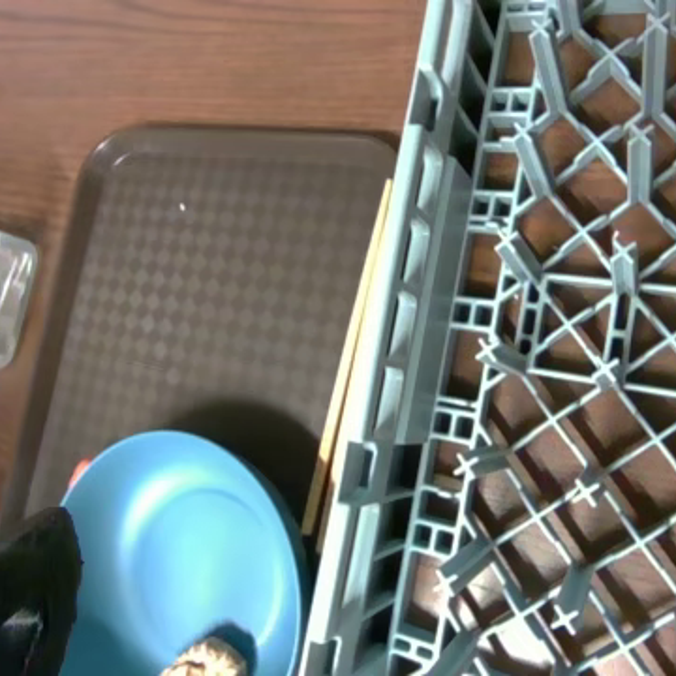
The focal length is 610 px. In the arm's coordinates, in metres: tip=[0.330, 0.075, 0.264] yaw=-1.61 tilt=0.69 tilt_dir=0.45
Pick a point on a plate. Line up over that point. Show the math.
Plate: at (188, 541)
Spot straight below the gripper: (571, 475)
Offset right in the image ~ -0.260 m
Offset up in the image ~ -0.053 m
Image right, in the arm's axes = (cos(yaw), sin(yaw)) = (cos(-1.61), sin(-1.61)) = (-0.039, -0.999)
Image up, in the arm's axes = (-sin(yaw), cos(yaw)) = (0.999, -0.039)
Move = offset right * image right + offset up * image up = -0.260 * (-0.039, -0.999) + (-0.053) * (0.999, -0.039) = (-0.043, 0.262) m
Goal = tip + move = (0.330, 0.075) + (-0.043, 0.262) = (0.287, 0.337) m
Distance to move = sqrt((-0.043)**2 + 0.262**2) = 0.266 m
Lined up before the move (within 0.02 m)? 0.266 >= 0.02, so no
